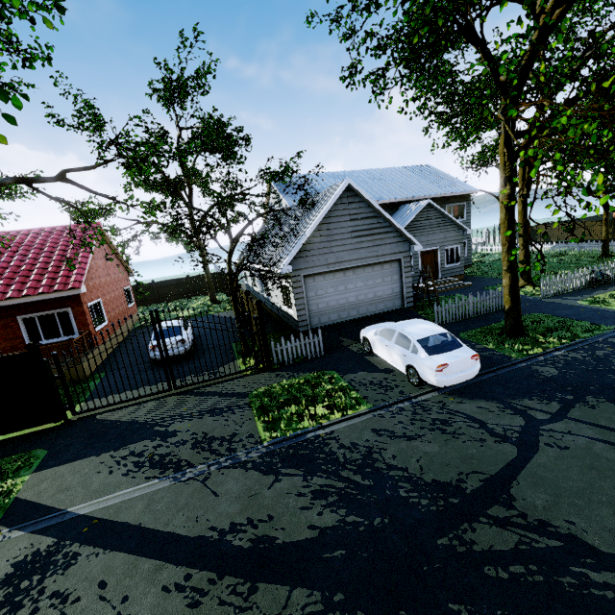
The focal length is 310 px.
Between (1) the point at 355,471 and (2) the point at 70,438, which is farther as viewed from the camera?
(2) the point at 70,438

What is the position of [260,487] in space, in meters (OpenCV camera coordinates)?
(-0.93, 3.58, 6.12)

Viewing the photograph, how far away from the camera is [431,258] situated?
70.1 ft

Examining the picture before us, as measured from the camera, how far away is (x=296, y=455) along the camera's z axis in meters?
6.89

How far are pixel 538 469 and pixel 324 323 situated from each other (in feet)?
30.9

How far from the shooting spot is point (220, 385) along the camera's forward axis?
10703 millimetres

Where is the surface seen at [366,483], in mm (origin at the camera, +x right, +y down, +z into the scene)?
(1124, 3353, 5848)

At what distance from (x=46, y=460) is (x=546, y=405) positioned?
1250 cm

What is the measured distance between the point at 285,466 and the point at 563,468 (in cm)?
523

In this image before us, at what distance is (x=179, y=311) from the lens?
80.0 feet

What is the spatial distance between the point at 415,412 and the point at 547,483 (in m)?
2.92

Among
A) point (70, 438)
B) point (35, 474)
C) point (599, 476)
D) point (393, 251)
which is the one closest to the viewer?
point (599, 476)

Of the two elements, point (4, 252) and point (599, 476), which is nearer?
point (599, 476)

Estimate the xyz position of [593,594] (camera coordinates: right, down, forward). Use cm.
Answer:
(348, 349, 374)

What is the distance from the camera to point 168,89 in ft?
51.8

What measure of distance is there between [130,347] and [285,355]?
1017 centimetres

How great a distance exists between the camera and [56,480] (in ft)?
23.2

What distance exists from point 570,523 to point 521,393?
393 cm

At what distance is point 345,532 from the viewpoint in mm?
4941

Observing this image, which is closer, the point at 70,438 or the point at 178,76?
the point at 70,438

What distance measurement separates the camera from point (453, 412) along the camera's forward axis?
7633 mm

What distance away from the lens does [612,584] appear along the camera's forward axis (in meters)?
3.81

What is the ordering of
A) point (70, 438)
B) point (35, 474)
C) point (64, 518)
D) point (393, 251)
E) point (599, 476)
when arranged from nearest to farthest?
point (599, 476), point (64, 518), point (35, 474), point (70, 438), point (393, 251)
